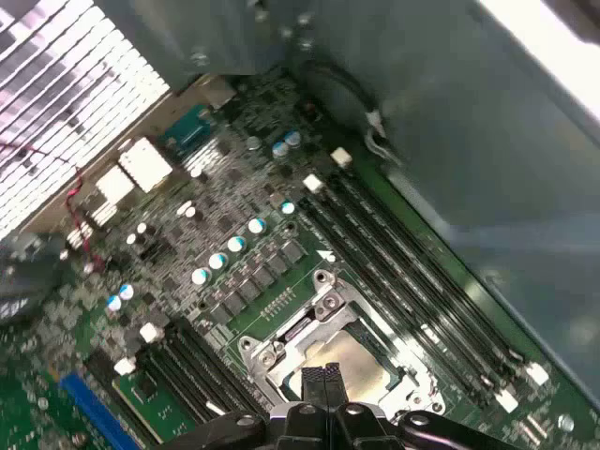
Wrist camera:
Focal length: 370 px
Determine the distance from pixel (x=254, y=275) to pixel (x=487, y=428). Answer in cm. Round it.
15 centimeters.
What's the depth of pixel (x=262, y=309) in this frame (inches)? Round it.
8 inches.
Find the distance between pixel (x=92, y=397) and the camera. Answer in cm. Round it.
20 centimeters.
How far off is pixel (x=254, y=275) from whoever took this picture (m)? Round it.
0.21 meters.
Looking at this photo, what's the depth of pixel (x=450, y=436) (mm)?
92 millimeters.
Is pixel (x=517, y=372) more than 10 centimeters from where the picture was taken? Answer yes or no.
Yes.
